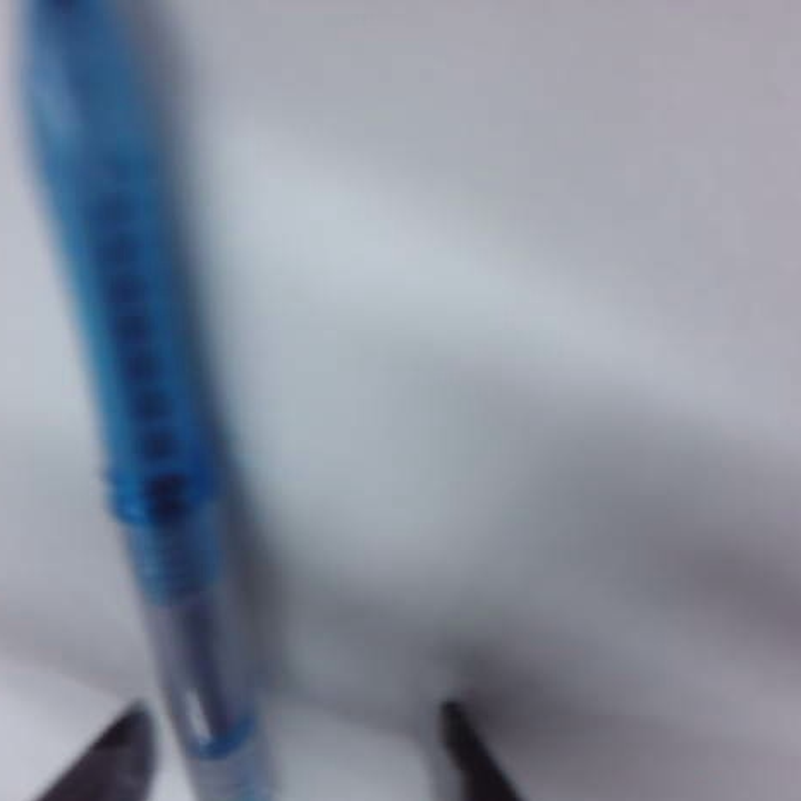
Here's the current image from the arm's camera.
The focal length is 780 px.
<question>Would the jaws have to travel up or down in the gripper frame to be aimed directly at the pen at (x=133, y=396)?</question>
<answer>up</answer>
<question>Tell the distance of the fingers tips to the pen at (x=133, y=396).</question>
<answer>4.5 centimeters</answer>
